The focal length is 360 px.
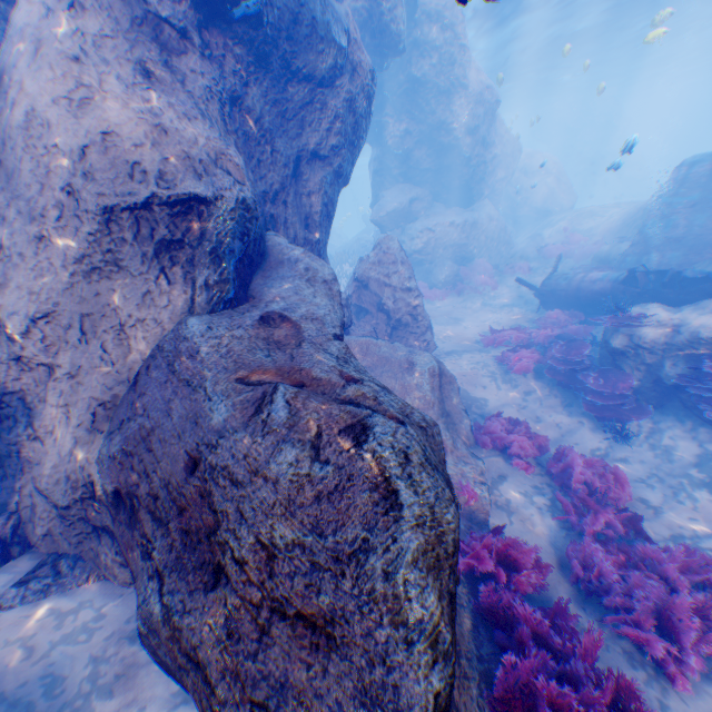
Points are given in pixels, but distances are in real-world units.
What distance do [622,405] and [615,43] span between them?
34.7 metres

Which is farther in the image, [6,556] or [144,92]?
[144,92]

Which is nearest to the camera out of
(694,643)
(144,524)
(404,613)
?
(404,613)

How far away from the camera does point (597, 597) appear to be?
4805 mm

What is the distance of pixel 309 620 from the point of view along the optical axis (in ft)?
7.05

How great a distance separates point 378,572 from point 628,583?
456 cm

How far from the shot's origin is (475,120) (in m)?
17.8

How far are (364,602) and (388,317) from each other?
9.37 metres

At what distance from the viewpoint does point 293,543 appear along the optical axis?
238cm

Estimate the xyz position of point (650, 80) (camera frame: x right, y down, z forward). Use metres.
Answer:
(36.52, -34.18, 44.19)

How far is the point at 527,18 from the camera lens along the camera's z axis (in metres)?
20.2

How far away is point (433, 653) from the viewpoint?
6.31 feet

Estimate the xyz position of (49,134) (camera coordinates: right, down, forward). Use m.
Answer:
(-3.70, -2.68, 4.30)

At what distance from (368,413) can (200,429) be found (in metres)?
1.51

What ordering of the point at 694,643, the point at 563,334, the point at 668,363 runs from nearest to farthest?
the point at 694,643 → the point at 668,363 → the point at 563,334

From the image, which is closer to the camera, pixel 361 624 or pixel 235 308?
pixel 361 624

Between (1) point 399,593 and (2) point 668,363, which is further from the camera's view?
(2) point 668,363

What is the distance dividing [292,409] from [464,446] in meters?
4.99

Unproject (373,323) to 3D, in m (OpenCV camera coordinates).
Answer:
(0.54, -1.03, 11.15)

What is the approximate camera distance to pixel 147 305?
434 cm

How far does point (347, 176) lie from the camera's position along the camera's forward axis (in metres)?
9.62

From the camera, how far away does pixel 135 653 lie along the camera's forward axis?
356 centimetres

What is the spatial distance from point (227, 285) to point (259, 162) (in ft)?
11.3
